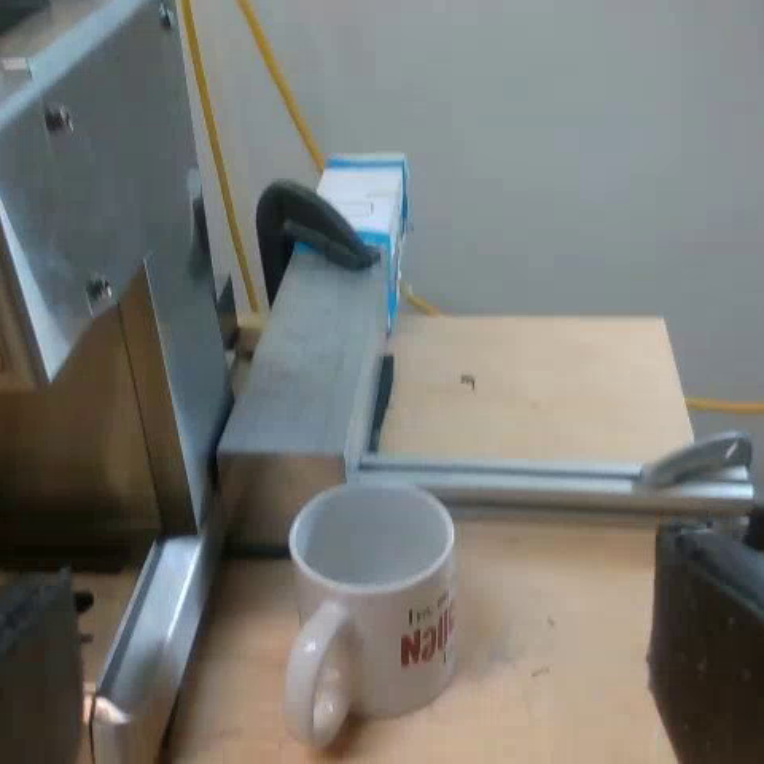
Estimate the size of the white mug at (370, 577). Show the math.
True span ≈ 11.6 cm
Endpoints: (370, 484), (370, 715)
Span in pixels = 715 − 484 = 231 px
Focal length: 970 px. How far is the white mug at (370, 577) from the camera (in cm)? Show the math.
Depth = focal length × true span ÷ span in pixels = 970 × 11.6 ÷ 231 = 48.7 cm
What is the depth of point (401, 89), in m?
1.147
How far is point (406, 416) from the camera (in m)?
0.722
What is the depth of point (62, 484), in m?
0.539
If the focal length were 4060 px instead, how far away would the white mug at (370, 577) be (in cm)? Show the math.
Depth = focal length × true span ÷ span in pixels = 4060 × 11.6 ÷ 231 = 203.9 cm
